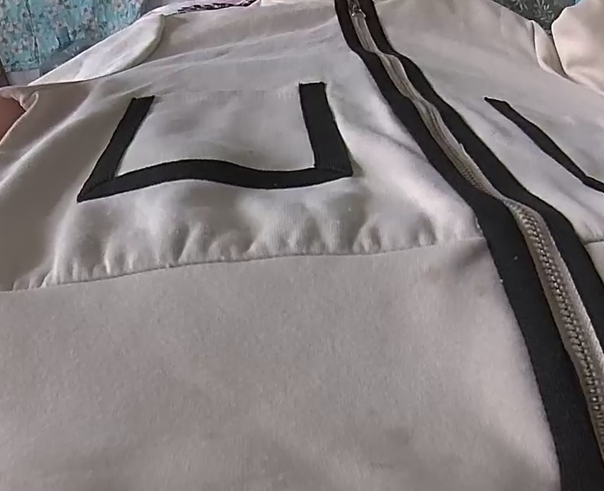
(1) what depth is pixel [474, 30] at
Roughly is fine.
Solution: 0.41 metres
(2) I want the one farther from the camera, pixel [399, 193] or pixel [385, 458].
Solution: pixel [399, 193]
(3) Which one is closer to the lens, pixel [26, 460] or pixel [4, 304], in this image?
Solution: pixel [26, 460]
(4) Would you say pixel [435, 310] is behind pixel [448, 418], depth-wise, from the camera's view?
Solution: yes
